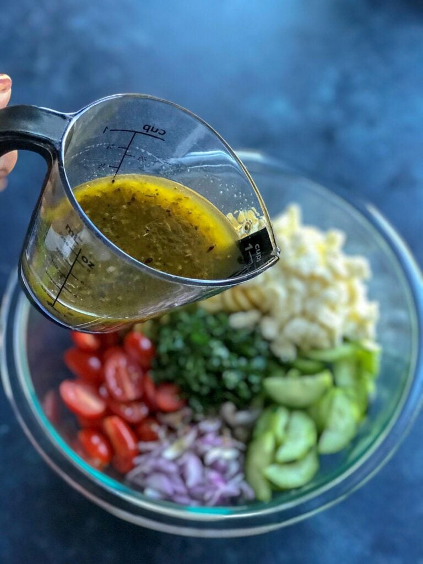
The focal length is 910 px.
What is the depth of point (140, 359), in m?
0.600
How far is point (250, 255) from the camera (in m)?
0.451
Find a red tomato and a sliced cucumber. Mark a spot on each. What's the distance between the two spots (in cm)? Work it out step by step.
Red tomato: at (121, 443), depth ~ 56.9 cm
Sliced cucumber: at (259, 465), depth ~ 56.7 cm
Difference across the image ~ 8.7 cm
Depth difference = 56.9 - 56.7 = 0.2 cm
Straight-line distance = sqrt(difference across the image**2 + depth difference**2) = sqrt(8.7**2 + 0.2**2) = 8.7 cm
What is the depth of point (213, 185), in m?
0.472
